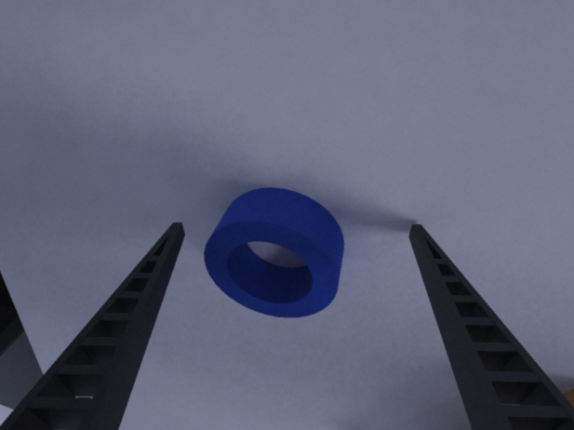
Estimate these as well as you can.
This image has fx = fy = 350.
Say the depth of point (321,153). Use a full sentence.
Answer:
The range from the camera to point (321,153) is 11.0cm.
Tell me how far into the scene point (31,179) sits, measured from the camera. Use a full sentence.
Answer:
Point (31,179) appears at a camera distance of 15.2cm.
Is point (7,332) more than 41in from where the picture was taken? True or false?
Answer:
True
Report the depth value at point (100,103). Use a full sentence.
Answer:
Point (100,103) sits 11.9cm from the camera.
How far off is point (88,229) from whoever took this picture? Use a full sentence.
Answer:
In this image, the depth of point (88,229) is roughly 16.5cm.
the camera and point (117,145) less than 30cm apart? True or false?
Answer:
True
